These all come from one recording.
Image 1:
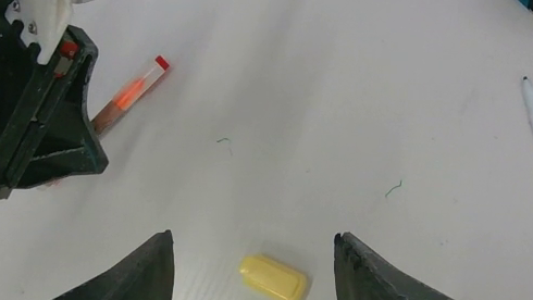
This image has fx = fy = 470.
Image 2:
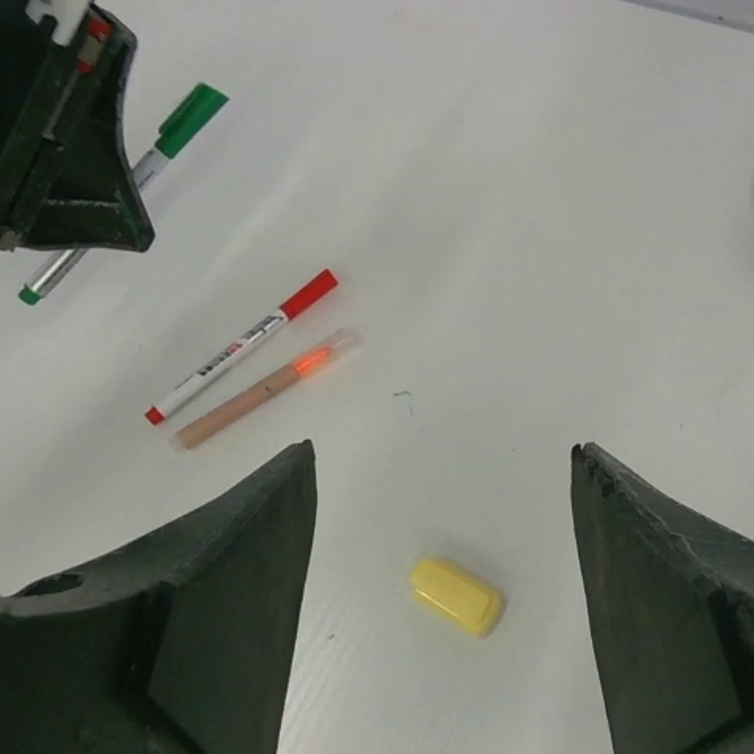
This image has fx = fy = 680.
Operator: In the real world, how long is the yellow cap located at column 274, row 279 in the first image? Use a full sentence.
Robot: The longest visible dimension of the yellow cap located at column 274, row 279 in the first image is 49 millimetres.
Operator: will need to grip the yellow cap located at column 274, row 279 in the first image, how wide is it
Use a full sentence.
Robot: The real width of the yellow cap located at column 274, row 279 in the first image is roughly 24 millimetres.
